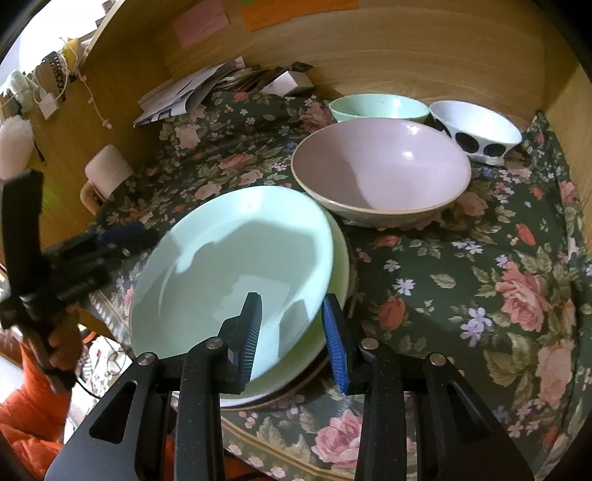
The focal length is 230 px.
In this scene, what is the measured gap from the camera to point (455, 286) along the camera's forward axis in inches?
5.10

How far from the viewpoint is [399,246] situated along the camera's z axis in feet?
0.549

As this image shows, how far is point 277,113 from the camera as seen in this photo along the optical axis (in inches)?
12.32

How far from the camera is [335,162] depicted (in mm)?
225

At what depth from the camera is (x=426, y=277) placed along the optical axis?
0.143 metres

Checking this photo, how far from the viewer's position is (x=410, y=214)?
123 millimetres

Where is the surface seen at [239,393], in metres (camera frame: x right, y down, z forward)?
(-0.017, 0.051, 0.065)

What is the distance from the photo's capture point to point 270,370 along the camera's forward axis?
113mm

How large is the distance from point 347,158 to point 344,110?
141 millimetres

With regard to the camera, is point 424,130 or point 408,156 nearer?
point 424,130

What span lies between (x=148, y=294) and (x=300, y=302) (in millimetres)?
134

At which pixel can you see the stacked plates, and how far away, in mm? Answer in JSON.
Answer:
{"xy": [343, 259], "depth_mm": 143}

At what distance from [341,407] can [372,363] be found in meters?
0.073

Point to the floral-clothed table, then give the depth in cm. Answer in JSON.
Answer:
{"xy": [463, 296], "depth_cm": 12.3}

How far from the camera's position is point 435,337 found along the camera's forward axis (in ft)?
0.378

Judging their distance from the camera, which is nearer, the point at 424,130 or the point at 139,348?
the point at 139,348

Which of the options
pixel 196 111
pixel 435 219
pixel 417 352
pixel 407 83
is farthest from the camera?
pixel 196 111

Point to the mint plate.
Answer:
[236,273]

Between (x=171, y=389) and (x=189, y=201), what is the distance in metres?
0.290

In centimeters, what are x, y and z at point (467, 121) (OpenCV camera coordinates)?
(27.6, -19.3, 23.5)
